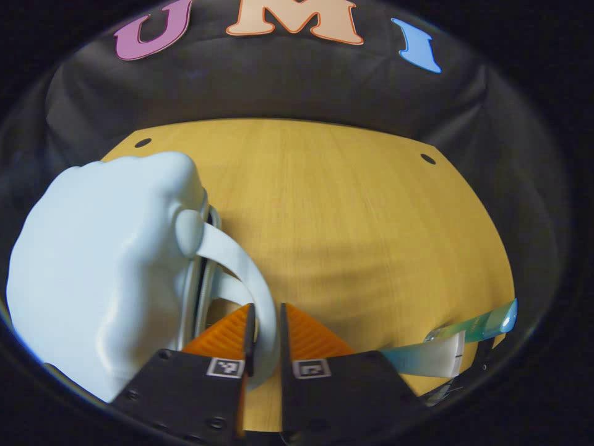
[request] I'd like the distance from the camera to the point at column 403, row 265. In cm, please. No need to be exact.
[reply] About 27 cm
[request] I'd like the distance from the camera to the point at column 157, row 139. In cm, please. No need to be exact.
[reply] About 42 cm
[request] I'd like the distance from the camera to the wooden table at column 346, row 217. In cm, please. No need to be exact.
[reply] About 31 cm
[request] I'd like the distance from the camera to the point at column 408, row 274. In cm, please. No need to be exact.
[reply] About 26 cm
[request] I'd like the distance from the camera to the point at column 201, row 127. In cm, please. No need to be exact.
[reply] About 46 cm
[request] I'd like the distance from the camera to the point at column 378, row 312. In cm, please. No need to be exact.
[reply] About 22 cm
